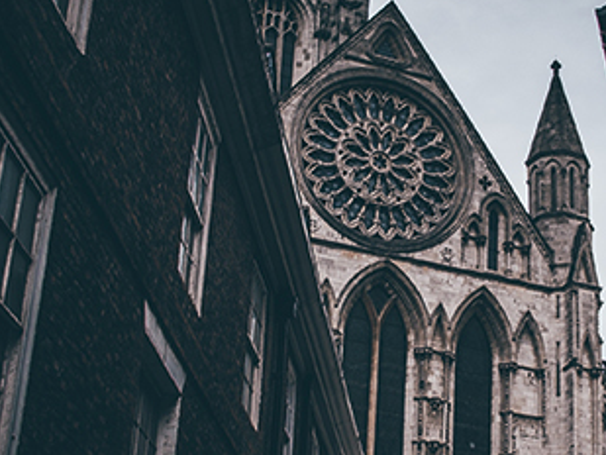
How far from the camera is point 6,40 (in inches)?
268

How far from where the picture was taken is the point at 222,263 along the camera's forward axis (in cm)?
1215

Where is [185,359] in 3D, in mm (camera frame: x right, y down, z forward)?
(-969, 1100, 10536)

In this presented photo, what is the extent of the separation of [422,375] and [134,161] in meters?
26.0

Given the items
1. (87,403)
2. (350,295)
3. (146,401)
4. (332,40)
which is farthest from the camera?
(332,40)

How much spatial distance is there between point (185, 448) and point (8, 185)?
4016 mm

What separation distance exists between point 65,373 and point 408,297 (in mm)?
28085

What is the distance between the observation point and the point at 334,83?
38107mm

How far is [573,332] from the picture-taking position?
3585 cm

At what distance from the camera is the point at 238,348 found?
42.0ft

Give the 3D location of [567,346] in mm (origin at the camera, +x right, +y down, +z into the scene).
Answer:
(7648, 3430, 35857)

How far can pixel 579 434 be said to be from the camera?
3463 centimetres

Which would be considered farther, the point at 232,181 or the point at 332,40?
the point at 332,40

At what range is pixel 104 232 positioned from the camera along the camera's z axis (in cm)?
847

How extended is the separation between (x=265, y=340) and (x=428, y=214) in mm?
23139

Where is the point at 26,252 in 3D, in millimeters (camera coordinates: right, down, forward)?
(-1568, 142, 7332)

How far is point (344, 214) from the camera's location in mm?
36357

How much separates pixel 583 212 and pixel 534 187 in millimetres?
1881

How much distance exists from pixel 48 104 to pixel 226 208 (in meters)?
5.06

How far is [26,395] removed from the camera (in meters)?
7.14

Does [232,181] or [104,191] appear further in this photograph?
[232,181]

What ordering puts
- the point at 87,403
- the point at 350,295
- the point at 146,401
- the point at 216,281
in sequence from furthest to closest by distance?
the point at 350,295, the point at 216,281, the point at 146,401, the point at 87,403
